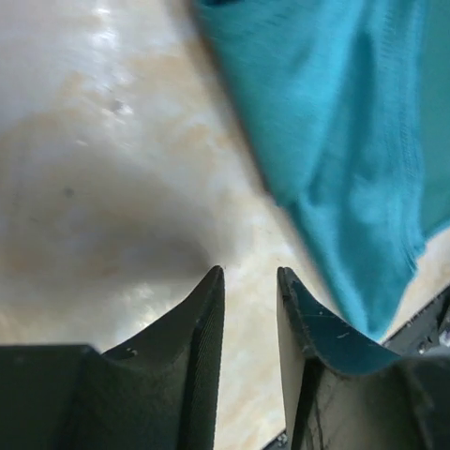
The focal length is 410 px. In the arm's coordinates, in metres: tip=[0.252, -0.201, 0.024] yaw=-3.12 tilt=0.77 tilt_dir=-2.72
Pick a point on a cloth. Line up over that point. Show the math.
Cloth: pixel (372, 83)
Where the gripper would land: (231, 262)
Offset right in the image: about 0.059 m
Offset up in the image: about 0.060 m
Image right, in the arm's axes = (cos(yaw), sin(yaw)) = (cos(-3.12), sin(-3.12)) = (-1.000, -0.022)
Image up, in the arm's axes = (-sin(yaw), cos(yaw)) = (0.022, -1.000)
Move = offset right * image right + offset up * image up = 0.059 * (-1.000, -0.022) + 0.060 * (0.022, -1.000) = (-0.058, -0.061) m
Target = tip + move = (0.252, -0.201) + (-0.058, -0.061) = (0.194, -0.262) m
Length of the move = sqrt((-0.058)^2 + (-0.061)^2) = 0.084 m
Lined up already (within 0.02 m)? 0.084 >= 0.02, so no
